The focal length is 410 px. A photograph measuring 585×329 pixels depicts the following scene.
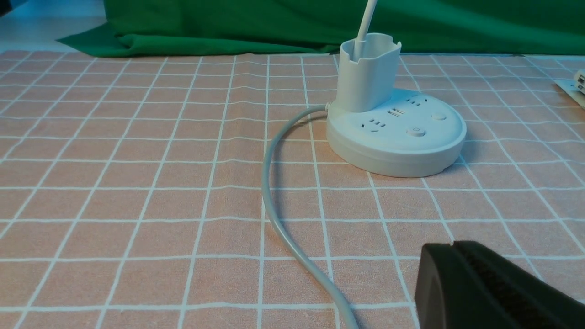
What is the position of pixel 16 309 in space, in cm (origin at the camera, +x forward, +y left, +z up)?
(25.5, 17.2, -8.6)

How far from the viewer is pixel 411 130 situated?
374 mm

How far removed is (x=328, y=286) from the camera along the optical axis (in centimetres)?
26.9

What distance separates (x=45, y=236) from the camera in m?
0.305

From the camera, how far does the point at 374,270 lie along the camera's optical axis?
0.288 m

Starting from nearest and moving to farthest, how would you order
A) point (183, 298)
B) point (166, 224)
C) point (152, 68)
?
point (183, 298) < point (166, 224) < point (152, 68)

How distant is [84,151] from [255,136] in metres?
0.162

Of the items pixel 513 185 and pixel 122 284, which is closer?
pixel 122 284

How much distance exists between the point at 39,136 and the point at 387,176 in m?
0.342

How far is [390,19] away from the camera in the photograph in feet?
1.956

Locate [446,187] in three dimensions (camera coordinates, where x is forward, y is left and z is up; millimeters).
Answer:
(364, -133, -16)

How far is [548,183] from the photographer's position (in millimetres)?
371

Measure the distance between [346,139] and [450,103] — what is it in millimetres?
183

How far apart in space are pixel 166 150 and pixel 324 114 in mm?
176

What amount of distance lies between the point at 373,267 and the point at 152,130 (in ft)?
0.875

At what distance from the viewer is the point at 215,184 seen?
1.174ft

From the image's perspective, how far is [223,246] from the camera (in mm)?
302

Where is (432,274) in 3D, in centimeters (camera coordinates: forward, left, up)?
(10.4, -3.5, -2.6)

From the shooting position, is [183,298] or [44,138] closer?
[183,298]

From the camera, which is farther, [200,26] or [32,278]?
[200,26]

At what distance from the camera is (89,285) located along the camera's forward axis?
0.890 ft

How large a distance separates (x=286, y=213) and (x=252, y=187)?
43mm

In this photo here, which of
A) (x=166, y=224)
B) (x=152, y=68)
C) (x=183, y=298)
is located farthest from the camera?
(x=152, y=68)
